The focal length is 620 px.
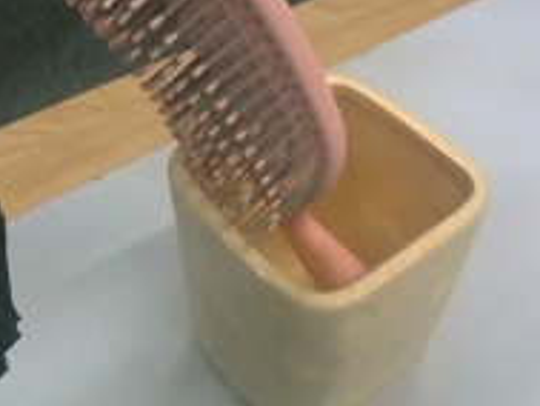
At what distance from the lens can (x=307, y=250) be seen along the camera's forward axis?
0.706 feet

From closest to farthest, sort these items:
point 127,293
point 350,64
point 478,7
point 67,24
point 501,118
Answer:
point 127,293, point 501,118, point 350,64, point 478,7, point 67,24

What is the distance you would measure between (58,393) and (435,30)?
0.34 meters

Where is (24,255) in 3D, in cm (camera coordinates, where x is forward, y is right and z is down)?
(30.9, -12.4, 2.7)

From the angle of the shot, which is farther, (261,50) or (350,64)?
(350,64)

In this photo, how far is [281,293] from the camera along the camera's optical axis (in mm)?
169

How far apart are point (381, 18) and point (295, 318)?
0.36m

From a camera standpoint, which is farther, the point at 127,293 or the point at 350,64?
the point at 350,64

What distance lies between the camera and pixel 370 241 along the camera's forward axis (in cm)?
26.9

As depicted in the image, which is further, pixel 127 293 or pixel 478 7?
pixel 478 7

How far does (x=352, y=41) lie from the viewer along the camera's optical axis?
0.46m

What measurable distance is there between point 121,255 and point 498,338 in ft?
0.60

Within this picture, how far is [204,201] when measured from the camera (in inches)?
7.43

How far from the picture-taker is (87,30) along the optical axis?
1499 millimetres

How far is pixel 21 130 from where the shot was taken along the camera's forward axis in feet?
1.30

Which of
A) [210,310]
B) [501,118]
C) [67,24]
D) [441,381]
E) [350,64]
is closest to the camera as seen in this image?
[210,310]

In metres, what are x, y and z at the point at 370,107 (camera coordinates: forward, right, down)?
(0.224, 0.036, -0.034)

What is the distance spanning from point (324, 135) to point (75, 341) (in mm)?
181

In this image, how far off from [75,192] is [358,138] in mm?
172

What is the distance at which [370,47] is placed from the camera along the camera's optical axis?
1.507 feet

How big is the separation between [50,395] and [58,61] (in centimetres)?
128.7

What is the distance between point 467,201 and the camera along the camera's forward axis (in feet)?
0.66

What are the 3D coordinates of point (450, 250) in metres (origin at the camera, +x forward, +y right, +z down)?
(0.191, 0.055, 0.014)
